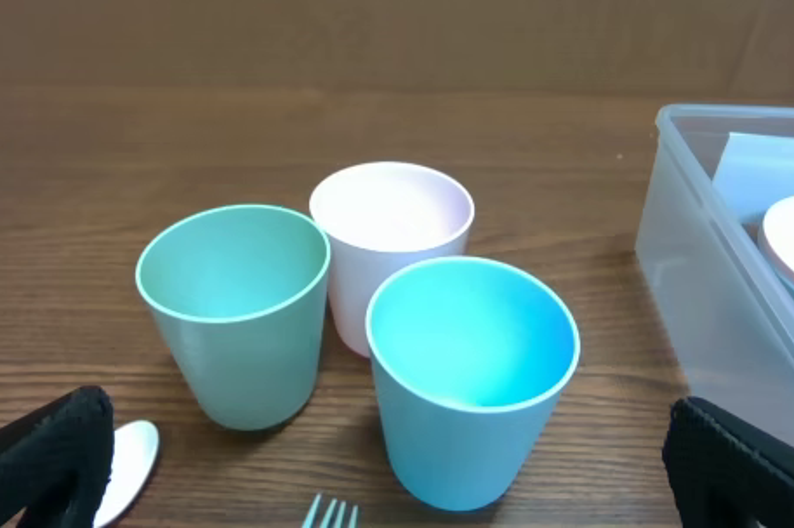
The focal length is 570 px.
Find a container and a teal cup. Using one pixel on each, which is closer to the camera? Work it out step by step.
Container: pixel (746, 155), depth ≈ 33.2 cm
Teal cup: pixel (231, 268), depth ≈ 27.5 cm
Compare the depths: 27.5 < 33.2
Answer: teal cup
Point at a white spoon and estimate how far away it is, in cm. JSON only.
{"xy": [136, 435], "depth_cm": 25.1}
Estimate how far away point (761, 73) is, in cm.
58.7
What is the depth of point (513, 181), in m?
0.449
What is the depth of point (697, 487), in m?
0.086
